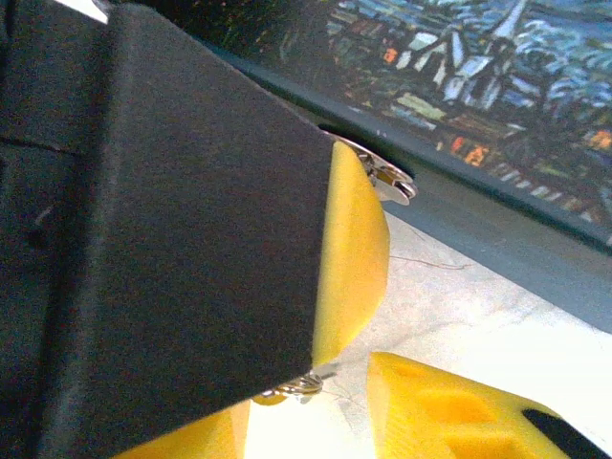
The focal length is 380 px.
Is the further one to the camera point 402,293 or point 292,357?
point 402,293

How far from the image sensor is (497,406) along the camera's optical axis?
65 mm

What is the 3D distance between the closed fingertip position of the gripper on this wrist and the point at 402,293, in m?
0.053

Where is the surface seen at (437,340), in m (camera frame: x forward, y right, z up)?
(0.126, 0.046, -0.037)

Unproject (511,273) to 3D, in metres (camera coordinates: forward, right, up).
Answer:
(0.110, 0.062, -0.012)

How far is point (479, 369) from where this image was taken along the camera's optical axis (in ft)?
0.396

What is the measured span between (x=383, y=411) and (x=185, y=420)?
4.5 centimetres

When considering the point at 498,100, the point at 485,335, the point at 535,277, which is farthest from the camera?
the point at 485,335

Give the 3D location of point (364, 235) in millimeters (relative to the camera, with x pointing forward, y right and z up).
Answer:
(66, 11, -1)

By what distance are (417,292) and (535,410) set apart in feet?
0.221

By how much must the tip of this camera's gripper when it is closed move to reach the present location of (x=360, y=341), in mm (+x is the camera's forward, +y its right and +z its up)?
(39, 19, -4)

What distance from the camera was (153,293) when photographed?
0.147 ft

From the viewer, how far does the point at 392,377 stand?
0.249ft

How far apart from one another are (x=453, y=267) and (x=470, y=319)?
0.018m

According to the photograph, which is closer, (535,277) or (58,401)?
(58,401)

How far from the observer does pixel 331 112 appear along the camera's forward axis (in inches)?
2.77

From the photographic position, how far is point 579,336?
11.5cm

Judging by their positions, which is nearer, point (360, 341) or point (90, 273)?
point (90, 273)

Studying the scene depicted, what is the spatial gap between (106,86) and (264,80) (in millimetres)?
36

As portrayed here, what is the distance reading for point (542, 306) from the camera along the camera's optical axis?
0.119 m

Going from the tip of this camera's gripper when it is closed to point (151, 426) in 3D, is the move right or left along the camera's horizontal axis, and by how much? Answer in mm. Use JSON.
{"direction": "left", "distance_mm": 20}

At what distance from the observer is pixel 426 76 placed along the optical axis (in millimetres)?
65

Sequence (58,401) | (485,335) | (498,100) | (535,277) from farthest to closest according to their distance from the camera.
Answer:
(485,335), (535,277), (498,100), (58,401)

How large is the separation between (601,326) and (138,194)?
5.05 inches

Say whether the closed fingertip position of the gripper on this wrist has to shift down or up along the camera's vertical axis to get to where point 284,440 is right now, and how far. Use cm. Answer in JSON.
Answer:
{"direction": "down", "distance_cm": 4.0}

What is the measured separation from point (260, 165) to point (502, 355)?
10.8cm

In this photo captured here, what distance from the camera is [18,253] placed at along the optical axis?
0.141 ft
